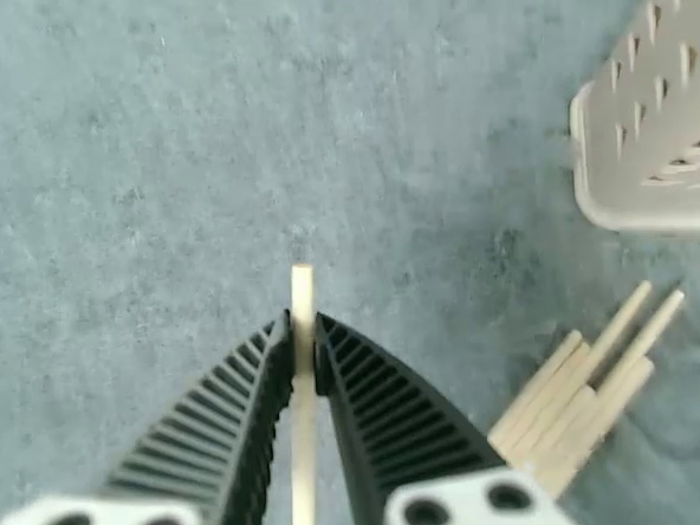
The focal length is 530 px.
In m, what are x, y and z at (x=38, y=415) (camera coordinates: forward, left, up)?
(0.250, 0.145, -0.071)

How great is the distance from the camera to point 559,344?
0.731 ft

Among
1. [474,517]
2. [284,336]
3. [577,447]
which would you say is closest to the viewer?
[474,517]

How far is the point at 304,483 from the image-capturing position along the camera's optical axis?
5.64 inches

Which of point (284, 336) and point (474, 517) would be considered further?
point (284, 336)

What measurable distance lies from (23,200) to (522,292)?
0.253 metres

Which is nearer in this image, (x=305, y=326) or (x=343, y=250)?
(x=305, y=326)

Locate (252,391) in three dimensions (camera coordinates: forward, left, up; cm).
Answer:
(10.1, 1.9, -2.5)

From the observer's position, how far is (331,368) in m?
0.114

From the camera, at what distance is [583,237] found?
0.231m

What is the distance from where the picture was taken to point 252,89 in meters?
0.279

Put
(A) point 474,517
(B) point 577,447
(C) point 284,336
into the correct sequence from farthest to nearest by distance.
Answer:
1. (B) point 577,447
2. (C) point 284,336
3. (A) point 474,517

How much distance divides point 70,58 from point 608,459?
33.4cm

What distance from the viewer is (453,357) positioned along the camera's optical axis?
0.228m

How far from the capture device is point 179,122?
28.0cm

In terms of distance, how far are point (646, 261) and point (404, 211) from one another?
0.104m

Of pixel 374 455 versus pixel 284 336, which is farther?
pixel 284 336

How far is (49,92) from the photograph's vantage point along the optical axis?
29.9cm

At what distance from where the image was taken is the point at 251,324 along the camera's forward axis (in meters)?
0.245

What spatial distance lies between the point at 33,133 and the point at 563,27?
0.278 meters

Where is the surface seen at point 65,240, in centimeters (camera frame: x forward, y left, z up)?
(26.9, 14.2, 1.1)

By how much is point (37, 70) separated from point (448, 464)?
1.062 ft
